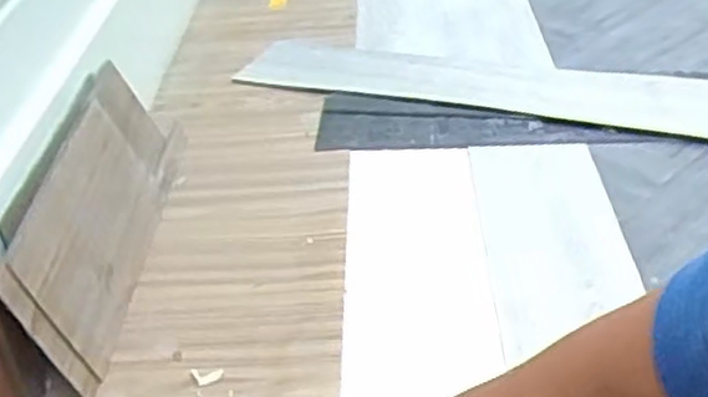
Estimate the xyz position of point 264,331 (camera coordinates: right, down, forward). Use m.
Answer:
(-0.087, 0.130, 0.835)

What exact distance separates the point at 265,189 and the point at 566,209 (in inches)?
14.08

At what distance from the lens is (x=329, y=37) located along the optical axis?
1351 mm

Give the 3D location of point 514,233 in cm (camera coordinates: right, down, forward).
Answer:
(17.5, 3.8, 92.5)

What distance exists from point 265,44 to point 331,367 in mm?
695

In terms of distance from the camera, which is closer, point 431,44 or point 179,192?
point 179,192

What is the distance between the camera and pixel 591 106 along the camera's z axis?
3.673 feet

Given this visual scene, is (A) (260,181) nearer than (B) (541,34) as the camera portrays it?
Yes

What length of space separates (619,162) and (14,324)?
0.70 metres

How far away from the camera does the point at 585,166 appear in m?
1.02

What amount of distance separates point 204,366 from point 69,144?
0.863 ft

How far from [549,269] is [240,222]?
35.2cm

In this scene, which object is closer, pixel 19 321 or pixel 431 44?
pixel 19 321

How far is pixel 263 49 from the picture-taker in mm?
1324

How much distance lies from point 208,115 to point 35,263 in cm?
46.8

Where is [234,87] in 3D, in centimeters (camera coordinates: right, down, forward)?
(-17.1, -15.8, 122.4)

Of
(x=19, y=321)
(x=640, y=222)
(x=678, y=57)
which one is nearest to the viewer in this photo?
(x=19, y=321)

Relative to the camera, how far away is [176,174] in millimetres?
1081

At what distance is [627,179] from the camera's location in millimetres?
1006

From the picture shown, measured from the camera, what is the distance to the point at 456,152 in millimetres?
1082

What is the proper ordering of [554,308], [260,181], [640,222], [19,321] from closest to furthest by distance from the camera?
[19,321] → [554,308] → [640,222] → [260,181]

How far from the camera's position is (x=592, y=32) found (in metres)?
1.33

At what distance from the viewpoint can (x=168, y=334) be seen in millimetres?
833
